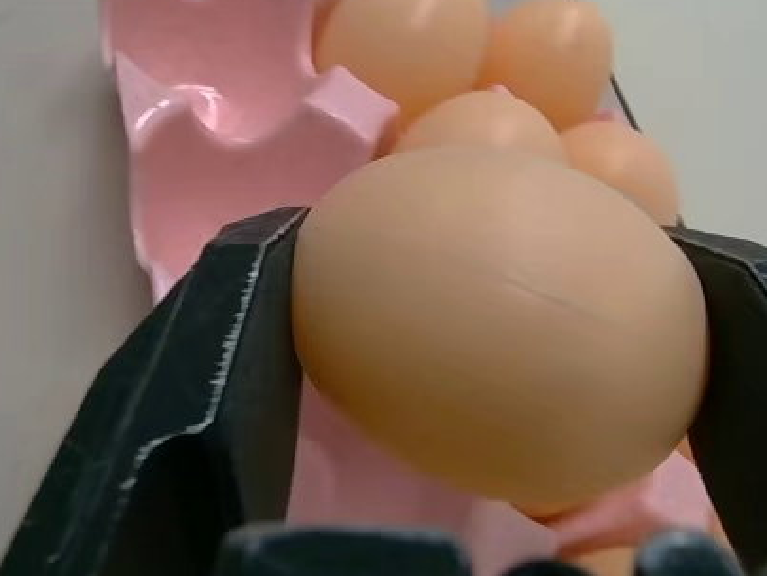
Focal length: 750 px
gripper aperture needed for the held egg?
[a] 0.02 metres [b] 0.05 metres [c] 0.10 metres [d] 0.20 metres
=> [b] 0.05 metres
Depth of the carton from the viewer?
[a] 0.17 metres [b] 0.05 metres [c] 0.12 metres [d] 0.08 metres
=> [a] 0.17 metres
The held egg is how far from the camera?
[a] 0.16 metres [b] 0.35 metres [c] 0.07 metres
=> [c] 0.07 metres
